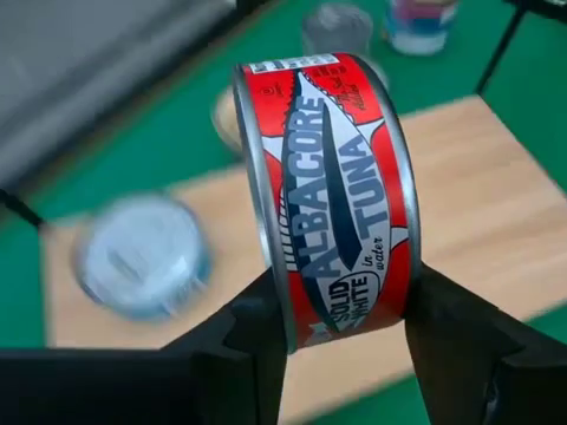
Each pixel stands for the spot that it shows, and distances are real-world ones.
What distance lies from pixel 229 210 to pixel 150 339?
0.110 metres

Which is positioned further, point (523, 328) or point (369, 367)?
point (369, 367)

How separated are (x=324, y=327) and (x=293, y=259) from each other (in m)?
0.021

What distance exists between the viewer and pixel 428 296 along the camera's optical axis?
8.1cm

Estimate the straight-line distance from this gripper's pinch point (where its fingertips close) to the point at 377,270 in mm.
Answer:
26

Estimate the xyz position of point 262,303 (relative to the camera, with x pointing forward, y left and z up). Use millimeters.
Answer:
(79, 4, -19)

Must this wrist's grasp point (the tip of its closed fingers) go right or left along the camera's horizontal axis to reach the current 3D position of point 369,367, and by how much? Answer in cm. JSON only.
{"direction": "right", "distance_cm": 3.9}

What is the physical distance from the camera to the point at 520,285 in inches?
10.33

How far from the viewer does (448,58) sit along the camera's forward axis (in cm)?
44.5

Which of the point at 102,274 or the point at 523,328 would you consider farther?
the point at 102,274

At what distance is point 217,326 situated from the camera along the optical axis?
70 millimetres

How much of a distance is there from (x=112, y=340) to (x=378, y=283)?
0.799ft

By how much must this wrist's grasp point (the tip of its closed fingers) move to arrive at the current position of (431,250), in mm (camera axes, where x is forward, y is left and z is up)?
(172, -95, -9)

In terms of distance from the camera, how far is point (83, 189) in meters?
0.390

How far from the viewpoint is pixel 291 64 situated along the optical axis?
0.093m

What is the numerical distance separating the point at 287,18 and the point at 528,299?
0.435 metres

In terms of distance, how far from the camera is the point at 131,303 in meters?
0.247

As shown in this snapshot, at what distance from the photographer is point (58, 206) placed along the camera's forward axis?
38.3cm

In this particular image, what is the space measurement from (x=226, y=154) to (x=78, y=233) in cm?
15.6

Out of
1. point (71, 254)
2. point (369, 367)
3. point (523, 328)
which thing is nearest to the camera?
point (523, 328)

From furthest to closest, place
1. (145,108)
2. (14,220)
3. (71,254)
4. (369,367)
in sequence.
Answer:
1. (145,108)
2. (14,220)
3. (71,254)
4. (369,367)

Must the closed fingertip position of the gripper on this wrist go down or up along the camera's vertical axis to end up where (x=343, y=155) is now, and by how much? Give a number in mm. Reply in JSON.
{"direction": "up", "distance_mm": 32}

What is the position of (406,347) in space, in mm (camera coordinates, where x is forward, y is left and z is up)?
(87, -29, -32)

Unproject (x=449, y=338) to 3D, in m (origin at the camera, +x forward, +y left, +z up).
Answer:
(0.068, -0.030, -0.023)

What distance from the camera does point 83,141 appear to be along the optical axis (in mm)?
410

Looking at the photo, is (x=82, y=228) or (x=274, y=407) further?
(x=82, y=228)

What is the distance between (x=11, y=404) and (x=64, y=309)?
0.287 meters
